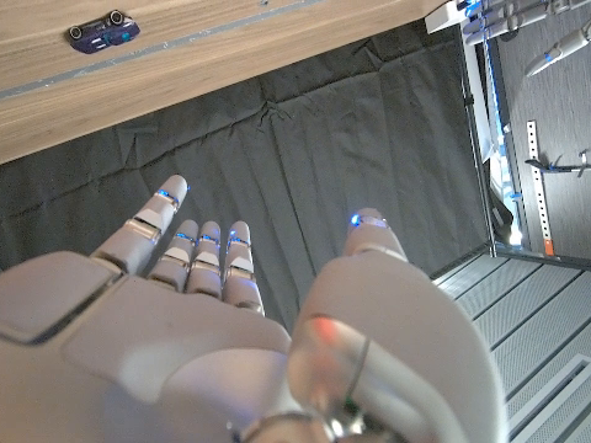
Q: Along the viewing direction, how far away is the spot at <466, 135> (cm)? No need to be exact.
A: around 116 centimetres
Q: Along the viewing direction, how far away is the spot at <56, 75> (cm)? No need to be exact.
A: around 30 centimetres
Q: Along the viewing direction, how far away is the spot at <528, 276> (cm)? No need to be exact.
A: around 216 centimetres
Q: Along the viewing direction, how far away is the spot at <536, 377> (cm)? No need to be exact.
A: around 150 centimetres
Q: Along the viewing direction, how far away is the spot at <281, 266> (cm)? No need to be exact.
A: around 90 centimetres
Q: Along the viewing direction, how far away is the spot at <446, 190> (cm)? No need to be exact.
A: around 116 centimetres
